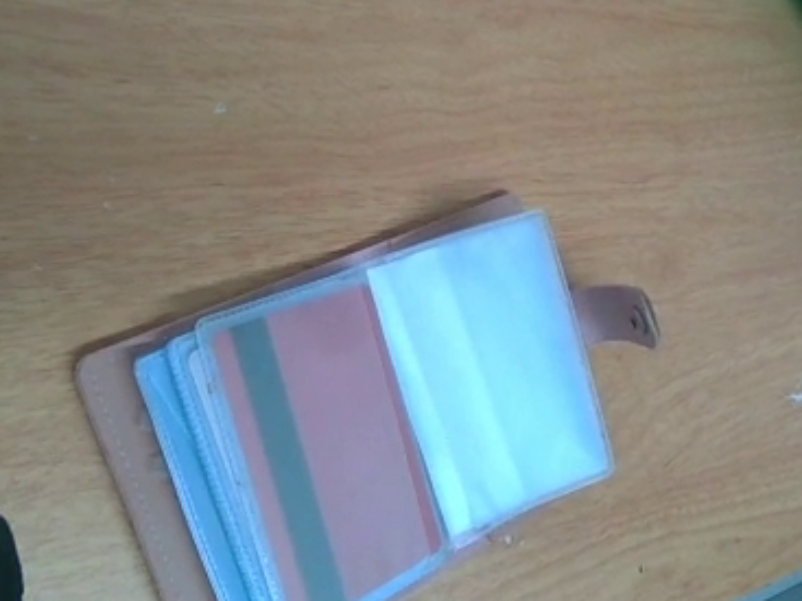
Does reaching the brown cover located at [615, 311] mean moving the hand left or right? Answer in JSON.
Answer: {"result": "right"}
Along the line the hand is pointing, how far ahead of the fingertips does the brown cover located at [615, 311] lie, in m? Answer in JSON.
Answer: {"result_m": 0.187}
